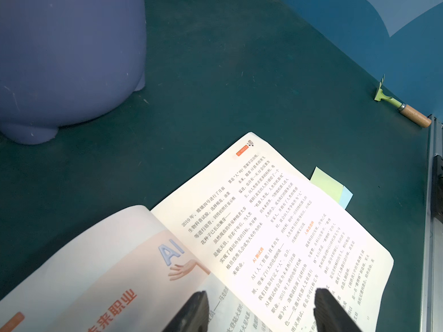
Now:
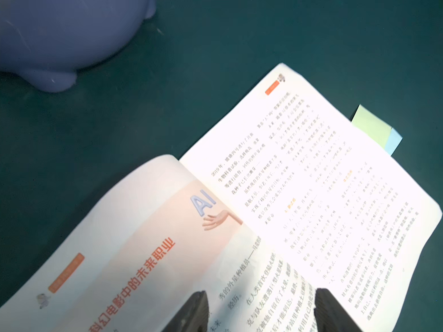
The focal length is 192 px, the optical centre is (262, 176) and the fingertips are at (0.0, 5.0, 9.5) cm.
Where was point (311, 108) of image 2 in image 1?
[275, 168]
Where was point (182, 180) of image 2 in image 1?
[151, 230]
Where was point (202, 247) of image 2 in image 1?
[165, 299]
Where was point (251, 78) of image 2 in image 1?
[224, 142]
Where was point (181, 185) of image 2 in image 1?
[150, 235]
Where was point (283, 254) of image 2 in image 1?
[250, 306]
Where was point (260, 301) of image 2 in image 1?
out of view
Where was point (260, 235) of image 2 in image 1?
[228, 286]
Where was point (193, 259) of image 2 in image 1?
[154, 313]
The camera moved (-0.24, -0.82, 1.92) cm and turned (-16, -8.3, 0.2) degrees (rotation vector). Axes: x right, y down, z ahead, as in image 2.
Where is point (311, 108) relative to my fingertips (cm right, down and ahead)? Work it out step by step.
In image 1: (275, 168)
Lens distortion: small
With the camera's turn undone = (275, 168) rotated by (16, 8.3, -0.2) degrees = (305, 111)
Shift in x = 305 - 311 = -6 px, too small to triangulate
Depth ≈ 21.9 cm
Right of the camera ≈ 5.5 cm
Down from the camera ≈ -7.3 cm
Offset = (right, down, depth) - fingertips = (5.5, -7.3, 21.9) - (0.0, 5.0, 9.5) = (5.5, -12.3, 12.4) cm
Would closing now pinch that exact spot? no
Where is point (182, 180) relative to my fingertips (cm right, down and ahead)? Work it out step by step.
In image 1: (151, 230)
Lens distortion: small
With the camera's turn undone = (151, 230) rotated by (16, 8.3, -0.2) degrees = (189, 174)
Shift in x = 189 - 182 = 7 px, too small to triangulate
Depth ≈ 14.7 cm
Right of the camera = (x - centre x) · depth / focal length = (182 - 262) · 14.7 / 192 = -6.1 cm
Down from the camera = (y - centre y) · depth / focal length = (180 - 176) · 14.7 / 192 = 0.3 cm
Offset = (right, down, depth) - fingertips = (-6.1, 0.3, 14.7) - (0.0, 5.0, 9.5) = (-6.1, -4.7, 5.2) cm
Would closing now pinch that exact spot? no
